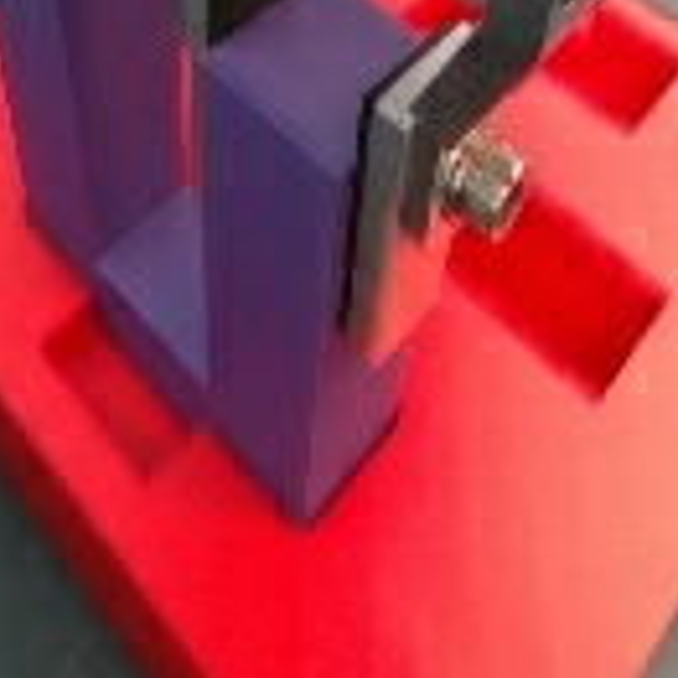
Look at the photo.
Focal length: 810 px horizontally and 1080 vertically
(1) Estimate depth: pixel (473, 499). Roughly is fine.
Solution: ~18 centimetres
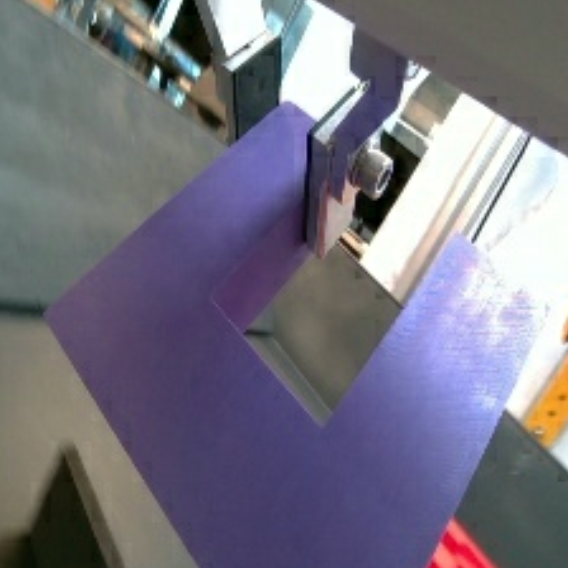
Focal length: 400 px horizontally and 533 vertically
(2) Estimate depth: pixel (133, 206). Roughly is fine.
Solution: ~41 centimetres
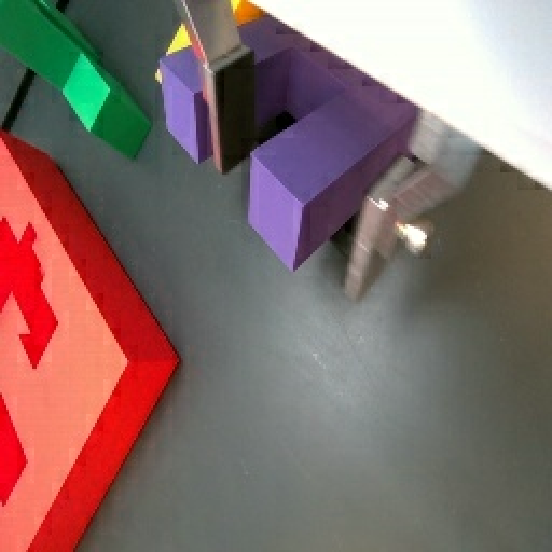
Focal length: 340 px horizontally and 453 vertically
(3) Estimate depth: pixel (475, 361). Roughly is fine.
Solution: ~18 centimetres
